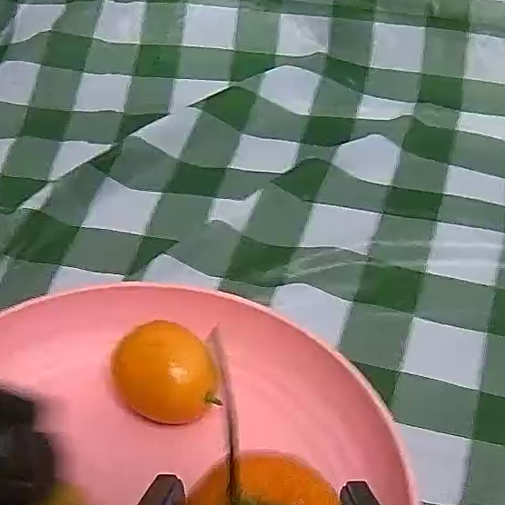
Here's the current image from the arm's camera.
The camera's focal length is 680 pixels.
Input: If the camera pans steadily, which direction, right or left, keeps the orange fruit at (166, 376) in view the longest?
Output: left
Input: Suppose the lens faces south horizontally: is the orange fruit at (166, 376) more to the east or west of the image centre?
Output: east
